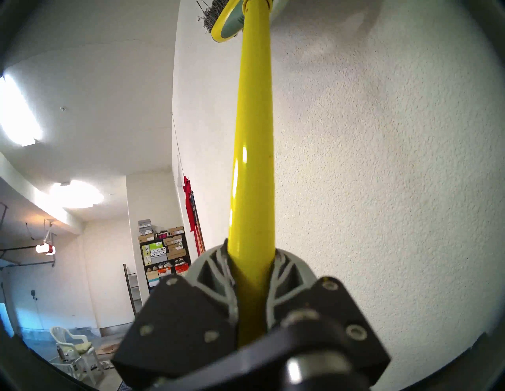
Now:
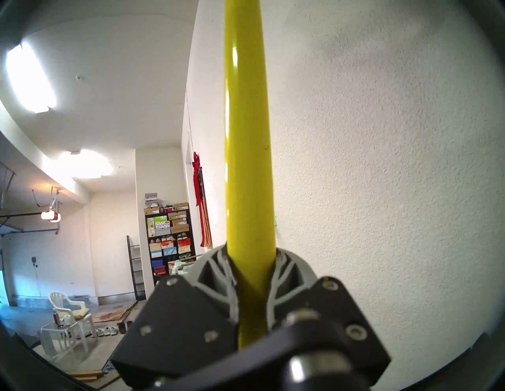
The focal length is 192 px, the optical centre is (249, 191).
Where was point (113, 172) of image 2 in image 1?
[105, 200]
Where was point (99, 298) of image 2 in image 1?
[101, 329]
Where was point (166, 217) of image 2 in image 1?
[161, 243]
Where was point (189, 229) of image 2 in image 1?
[186, 254]
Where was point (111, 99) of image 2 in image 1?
[97, 128]
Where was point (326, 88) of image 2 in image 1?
[315, 113]
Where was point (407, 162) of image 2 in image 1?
[418, 197]
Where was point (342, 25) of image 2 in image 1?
[327, 40]
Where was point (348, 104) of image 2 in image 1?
[341, 130]
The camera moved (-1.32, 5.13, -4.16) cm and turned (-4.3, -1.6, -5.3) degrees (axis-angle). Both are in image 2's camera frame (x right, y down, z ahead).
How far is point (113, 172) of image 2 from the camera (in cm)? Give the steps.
In image 1: (105, 200)
Lens distortion: too large to triangulate
Depth by eye: about 427.9 cm
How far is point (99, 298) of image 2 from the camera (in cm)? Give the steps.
In image 1: (101, 329)
Lens distortion: too large to triangulate
Depth by eye: about 426.4 cm
